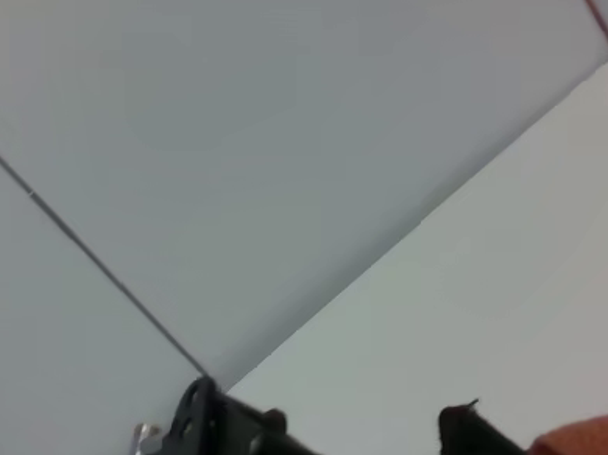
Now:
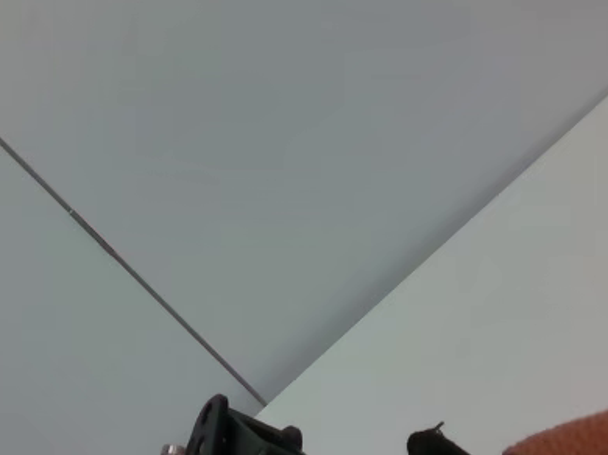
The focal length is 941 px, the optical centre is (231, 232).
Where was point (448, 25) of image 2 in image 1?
[419, 15]
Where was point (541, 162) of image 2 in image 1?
[506, 155]
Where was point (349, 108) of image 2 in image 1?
[319, 94]
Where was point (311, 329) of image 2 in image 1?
[274, 315]
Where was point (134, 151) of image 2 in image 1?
[102, 131]
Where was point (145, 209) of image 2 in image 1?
[112, 190]
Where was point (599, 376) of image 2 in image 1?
[559, 366]
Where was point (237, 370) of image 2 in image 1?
[200, 354]
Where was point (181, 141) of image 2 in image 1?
[150, 122]
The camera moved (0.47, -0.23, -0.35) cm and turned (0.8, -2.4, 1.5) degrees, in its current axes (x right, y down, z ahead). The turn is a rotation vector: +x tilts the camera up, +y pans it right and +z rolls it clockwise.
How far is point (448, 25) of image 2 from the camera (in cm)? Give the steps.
Same point in image 1: (419, 15)
Lens distortion: small
With the camera's turn undone = (419, 15) rotated by (-0.8, 2.4, -1.5) degrees = (454, 21)
Shift in x = 454 - 448 = 6 px, too small to triangulate
Depth ≈ 67.9 cm
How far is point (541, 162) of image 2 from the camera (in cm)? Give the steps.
Same point in image 1: (506, 155)
Lens distortion: small
With the camera's turn undone = (506, 155) rotated by (-0.8, 2.4, -1.5) degrees = (547, 160)
Shift in x = 547 - 541 = 6 px, too small to triangulate
Depth ≈ 71.6 cm
